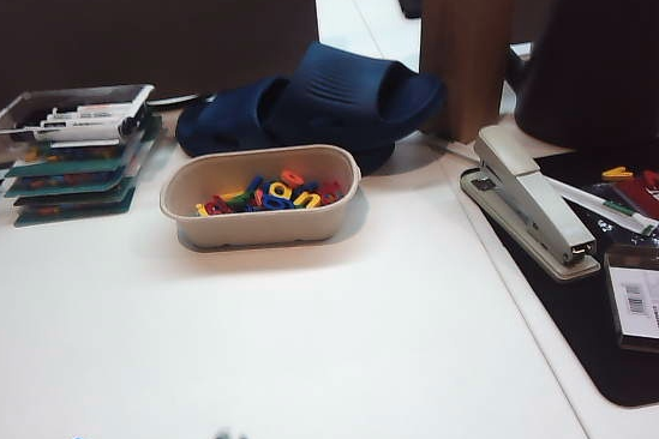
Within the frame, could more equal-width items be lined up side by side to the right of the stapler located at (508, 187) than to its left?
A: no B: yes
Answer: A
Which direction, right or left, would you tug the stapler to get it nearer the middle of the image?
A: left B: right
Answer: A
